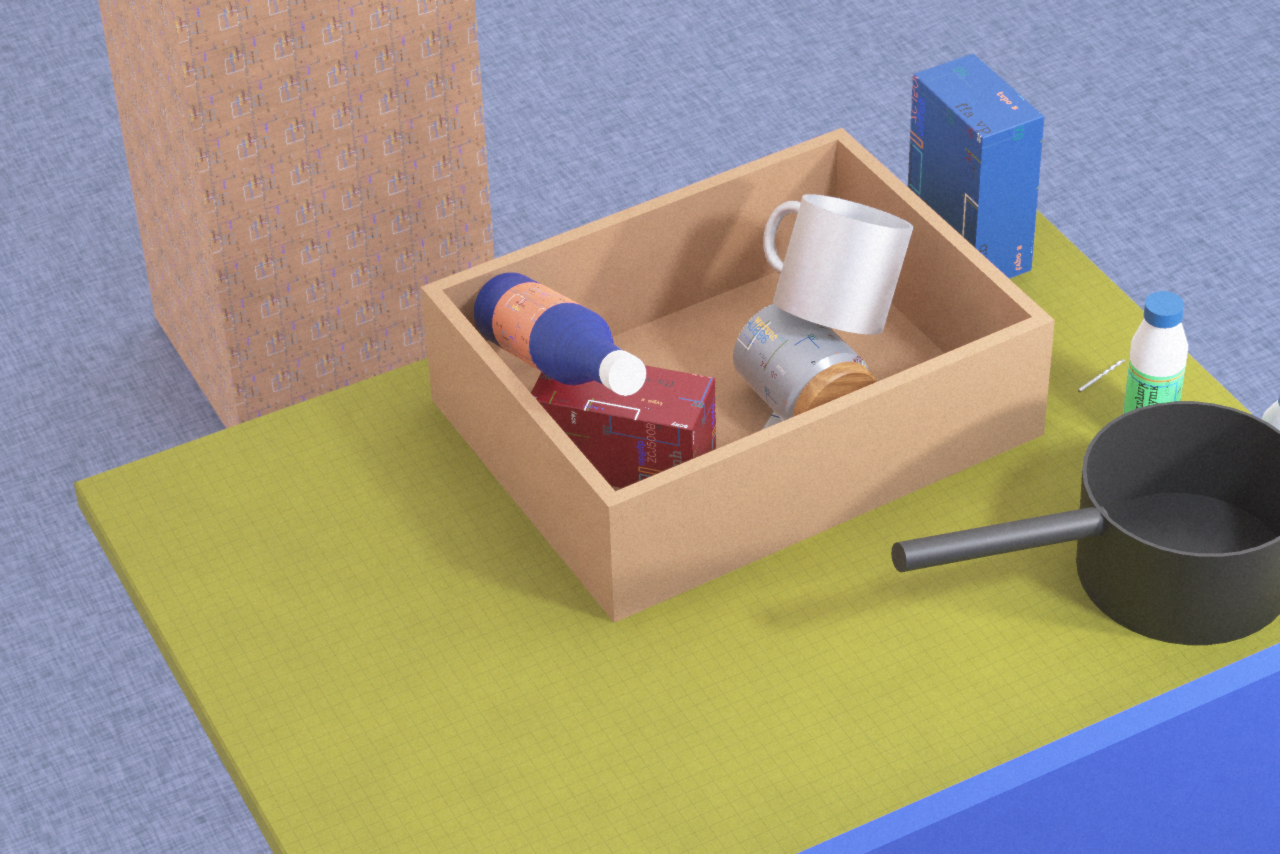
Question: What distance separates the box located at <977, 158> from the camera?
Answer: ~2.37 m

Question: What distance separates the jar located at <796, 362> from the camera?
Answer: ~2.28 m

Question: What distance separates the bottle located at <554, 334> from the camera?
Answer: ~2.18 m

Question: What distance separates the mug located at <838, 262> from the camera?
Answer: ~2.25 m

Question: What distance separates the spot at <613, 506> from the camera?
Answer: ~2.10 m

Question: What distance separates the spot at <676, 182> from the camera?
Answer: ~4.12 m

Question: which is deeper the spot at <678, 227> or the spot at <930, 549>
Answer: The spot at <678, 227>

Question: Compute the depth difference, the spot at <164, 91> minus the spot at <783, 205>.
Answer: ~1.10 m

